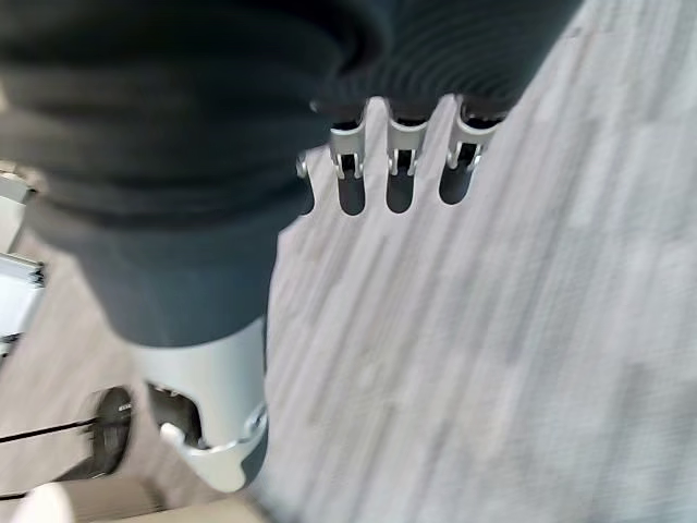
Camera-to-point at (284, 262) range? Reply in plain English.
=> The range from the camera to the point at (284, 262) is 91.7 cm.
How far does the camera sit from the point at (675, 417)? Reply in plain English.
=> Measured from the camera, the point at (675, 417) is 46.2 cm away.
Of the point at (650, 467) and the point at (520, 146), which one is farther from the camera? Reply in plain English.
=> In this photo, of the point at (520, 146) and the point at (650, 467), the more distant one is the point at (520, 146).
